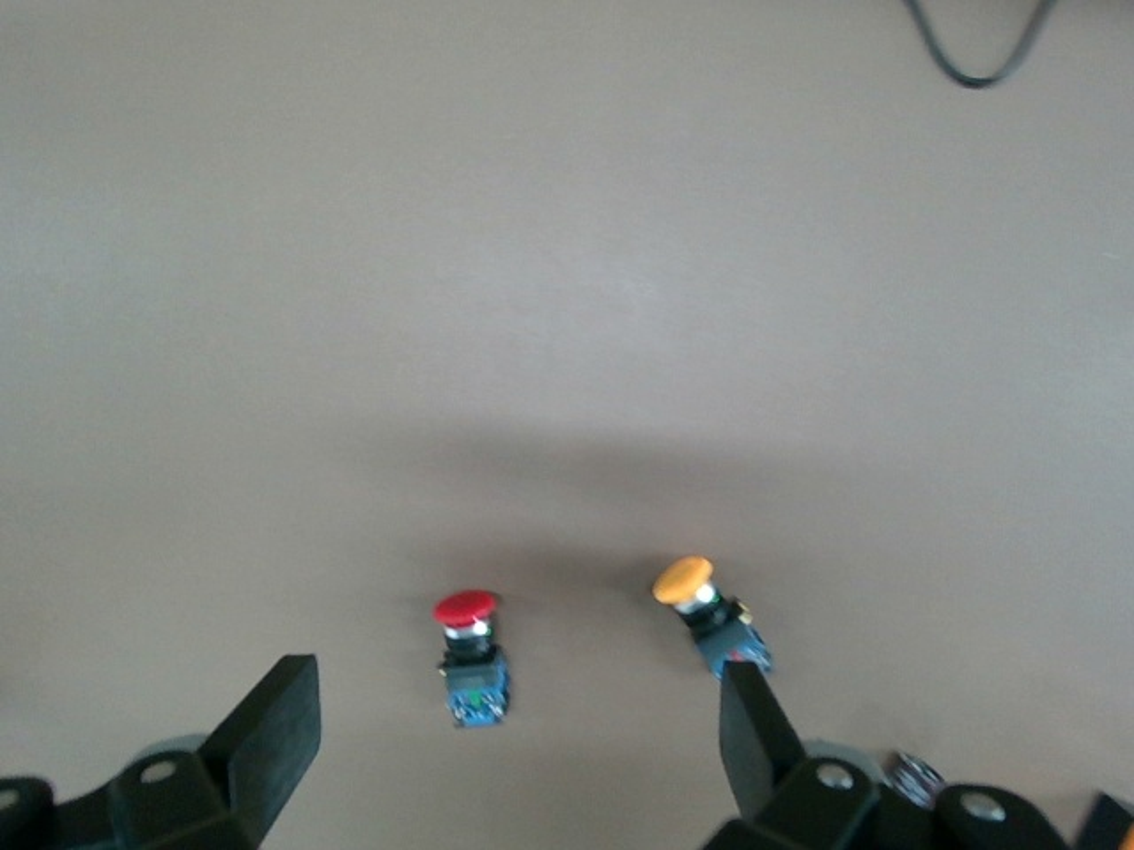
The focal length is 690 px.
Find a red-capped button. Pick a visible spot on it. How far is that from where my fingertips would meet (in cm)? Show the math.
Where the fingertips would meet: at (526, 677), depth ≈ 16.4 cm
Red-capped button: at (470, 606), depth ≈ 42.6 cm
Ahead = object depth - fingertip depth = 42.6 - 16.4 = 26.2 cm
Right of the fingertips ≈ -5.2 cm
Down from the fingertips ≈ 5.1 cm
Straight-line distance = √(ahead² + right² + down²) = √(26.2² + (-5.2)² + 5.1²) = 27.2 cm
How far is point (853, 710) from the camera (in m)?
0.44
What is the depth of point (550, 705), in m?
0.45
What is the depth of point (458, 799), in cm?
45.8
